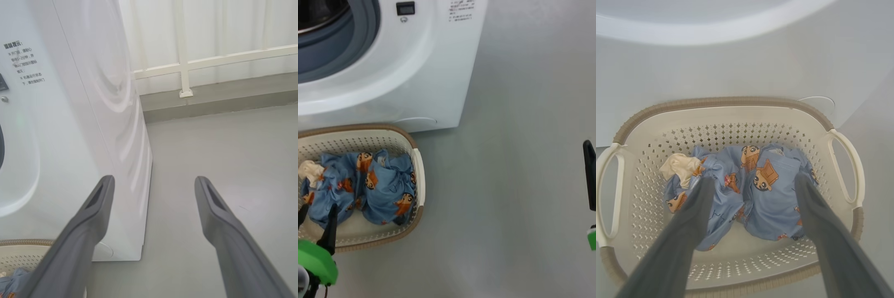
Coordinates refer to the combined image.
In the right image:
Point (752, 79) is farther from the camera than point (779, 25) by 6.3 cm.
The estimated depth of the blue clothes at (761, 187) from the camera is 31.3 cm.
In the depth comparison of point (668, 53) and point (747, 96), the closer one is point (668, 53).
